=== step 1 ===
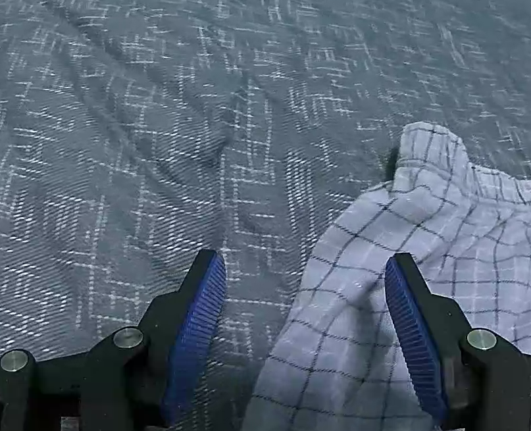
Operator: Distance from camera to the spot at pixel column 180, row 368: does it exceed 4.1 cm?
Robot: Yes
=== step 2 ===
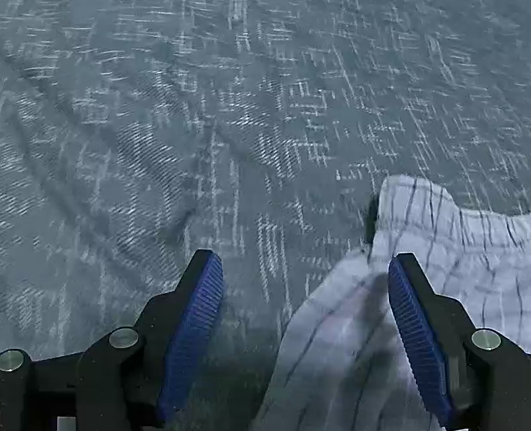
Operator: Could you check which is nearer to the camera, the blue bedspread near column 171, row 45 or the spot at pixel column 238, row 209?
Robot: The spot at pixel column 238, row 209
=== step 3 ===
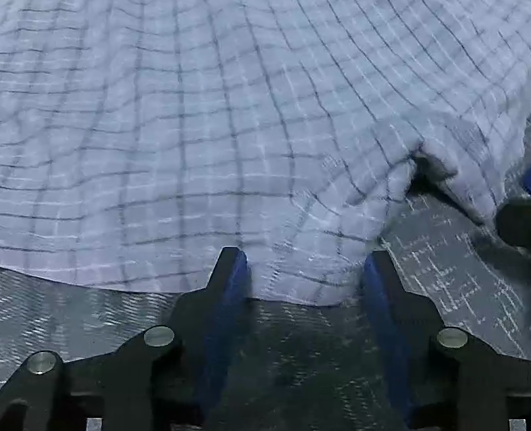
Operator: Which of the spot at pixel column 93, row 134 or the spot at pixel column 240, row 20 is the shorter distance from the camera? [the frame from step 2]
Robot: The spot at pixel column 93, row 134
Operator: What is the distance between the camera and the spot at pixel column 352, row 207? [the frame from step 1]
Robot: 15.8 cm
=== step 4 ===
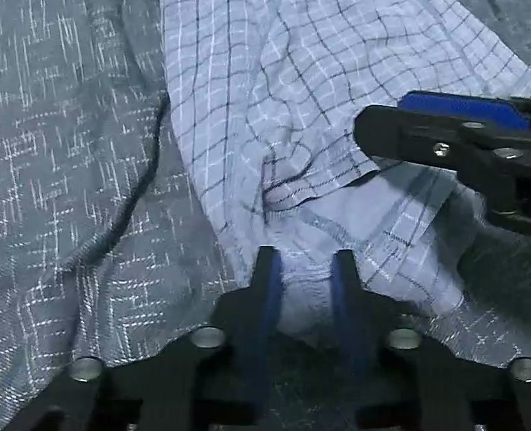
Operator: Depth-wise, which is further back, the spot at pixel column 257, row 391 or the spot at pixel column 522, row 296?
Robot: The spot at pixel column 522, row 296
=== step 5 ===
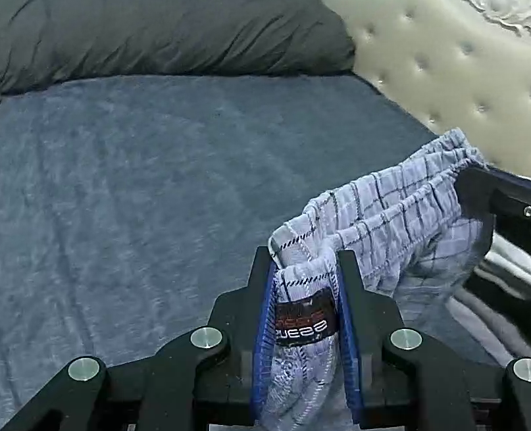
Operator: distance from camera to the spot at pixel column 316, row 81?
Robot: 100.4 cm
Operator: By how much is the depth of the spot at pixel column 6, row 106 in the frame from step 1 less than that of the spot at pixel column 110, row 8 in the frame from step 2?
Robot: 4.9 cm
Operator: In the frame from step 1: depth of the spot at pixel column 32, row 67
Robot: 15.4 cm
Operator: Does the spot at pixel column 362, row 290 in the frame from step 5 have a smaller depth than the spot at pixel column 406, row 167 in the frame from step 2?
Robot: Yes
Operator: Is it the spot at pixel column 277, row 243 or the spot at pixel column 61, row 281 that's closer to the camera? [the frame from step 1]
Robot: The spot at pixel column 61, row 281
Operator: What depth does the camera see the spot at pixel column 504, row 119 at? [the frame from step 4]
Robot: 13.0 cm
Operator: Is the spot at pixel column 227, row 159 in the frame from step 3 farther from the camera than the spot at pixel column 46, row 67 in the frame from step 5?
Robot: No
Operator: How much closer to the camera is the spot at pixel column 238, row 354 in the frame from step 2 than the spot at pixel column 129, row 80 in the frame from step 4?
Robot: 4.9 cm
